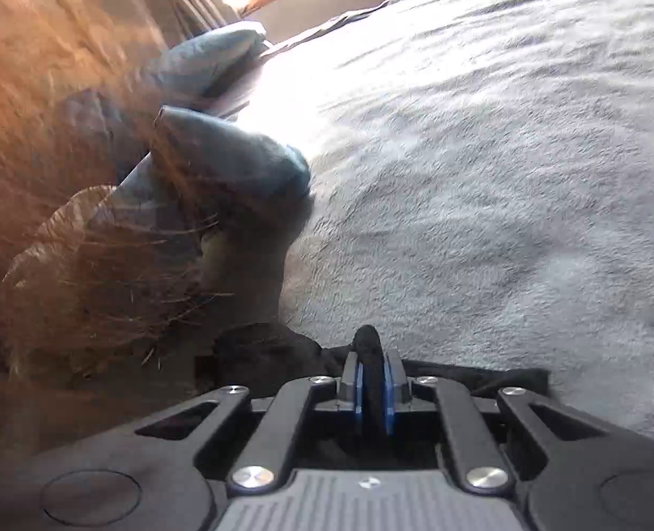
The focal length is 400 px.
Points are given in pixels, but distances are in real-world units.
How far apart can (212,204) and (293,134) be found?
0.202 metres

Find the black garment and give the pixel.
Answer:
[502,377]

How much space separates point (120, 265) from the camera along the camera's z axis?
320 mm

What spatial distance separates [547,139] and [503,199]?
70 mm

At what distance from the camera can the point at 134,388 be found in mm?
338

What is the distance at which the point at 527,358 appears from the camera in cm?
18.1

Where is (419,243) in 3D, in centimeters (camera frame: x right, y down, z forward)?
(6.5, -1.6, 27.7)

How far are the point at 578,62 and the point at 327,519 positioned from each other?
0.429 meters

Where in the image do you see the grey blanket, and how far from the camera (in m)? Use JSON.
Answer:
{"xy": [549, 151], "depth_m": 0.253}

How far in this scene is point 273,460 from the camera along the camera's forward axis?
0.065 meters

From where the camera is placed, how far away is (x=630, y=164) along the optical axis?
0.675 feet

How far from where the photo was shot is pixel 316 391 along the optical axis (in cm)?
10.0

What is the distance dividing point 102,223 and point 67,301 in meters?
0.106

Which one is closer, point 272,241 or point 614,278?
point 614,278

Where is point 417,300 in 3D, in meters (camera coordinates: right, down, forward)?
(0.058, 0.022, 0.248)

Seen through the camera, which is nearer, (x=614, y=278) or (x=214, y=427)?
(x=214, y=427)

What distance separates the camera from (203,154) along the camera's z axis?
12.25 inches

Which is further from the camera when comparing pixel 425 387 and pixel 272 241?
pixel 272 241

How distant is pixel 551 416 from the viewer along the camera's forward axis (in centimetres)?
7.3
